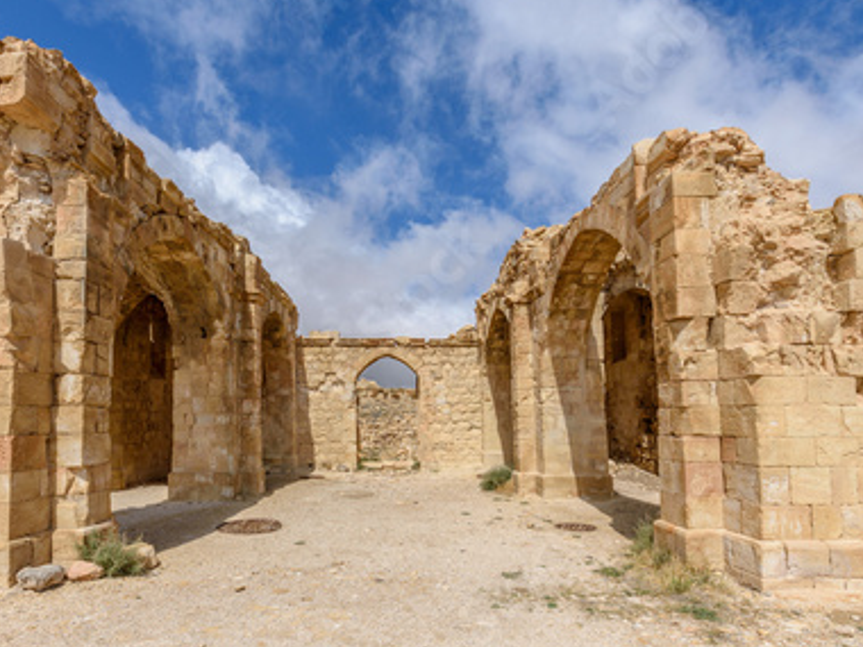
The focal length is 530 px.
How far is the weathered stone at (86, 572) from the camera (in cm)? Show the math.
Edge pixels: (65, 572), (103, 570)
Actual span ≈ 34.7 cm
Span in pixels = sqrt((103 - 65)^2 + (572 - 570)^2) = 38 px
Depth = focal length * actual span / span in pixels = 530 * 34.7 / 38 = 484.0 cm
